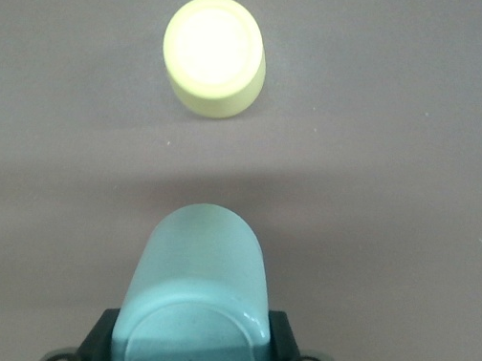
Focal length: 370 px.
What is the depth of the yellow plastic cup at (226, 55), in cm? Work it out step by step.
Actual span ~ 5.8 cm
Opposite edges: (165, 64), (264, 50)
Span in pixels = sqrt((264 - 165)**2 + (64 - 50)**2) = 100 px
Depth = focal length * actual span / span in pixels = 370 * 5.8 / 100 = 21.5 cm
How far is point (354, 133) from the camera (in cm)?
29.5
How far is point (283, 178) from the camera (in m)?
0.30
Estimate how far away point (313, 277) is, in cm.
31.7
